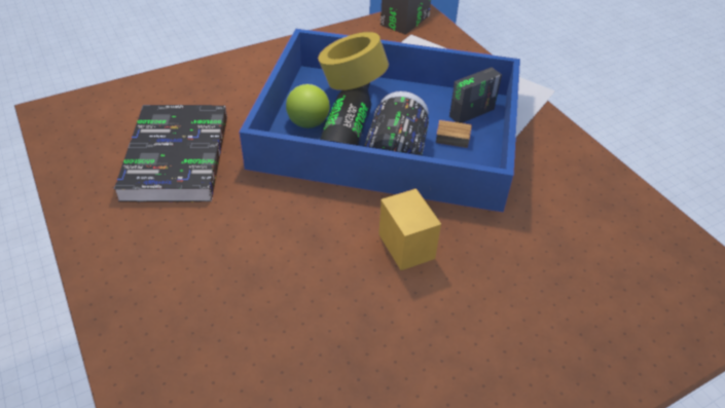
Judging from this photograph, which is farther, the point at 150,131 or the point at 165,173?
the point at 150,131

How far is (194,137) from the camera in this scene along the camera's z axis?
100.1 centimetres

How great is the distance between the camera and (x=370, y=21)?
131.3 cm

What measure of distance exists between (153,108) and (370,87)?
1.228 ft

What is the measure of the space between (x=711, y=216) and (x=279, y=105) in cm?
183.3

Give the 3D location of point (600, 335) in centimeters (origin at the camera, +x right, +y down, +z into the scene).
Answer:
(29.7, 16.4, 79.8)

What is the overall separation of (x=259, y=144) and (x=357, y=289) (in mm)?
270

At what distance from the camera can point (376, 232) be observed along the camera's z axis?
90.7 centimetres

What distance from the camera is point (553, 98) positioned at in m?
2.74

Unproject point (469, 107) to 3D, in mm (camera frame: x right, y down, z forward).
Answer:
(178, -161, 1061)

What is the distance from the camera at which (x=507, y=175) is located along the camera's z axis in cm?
88.8

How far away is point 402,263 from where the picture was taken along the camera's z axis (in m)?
0.85

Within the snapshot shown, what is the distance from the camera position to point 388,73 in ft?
3.79

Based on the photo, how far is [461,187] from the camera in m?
0.92

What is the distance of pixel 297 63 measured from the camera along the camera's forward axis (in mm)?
1156

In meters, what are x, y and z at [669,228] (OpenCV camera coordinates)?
(0.448, 0.036, 0.928)

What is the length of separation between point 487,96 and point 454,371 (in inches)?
19.80

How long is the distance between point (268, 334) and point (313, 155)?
281mm

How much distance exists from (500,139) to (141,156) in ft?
1.87
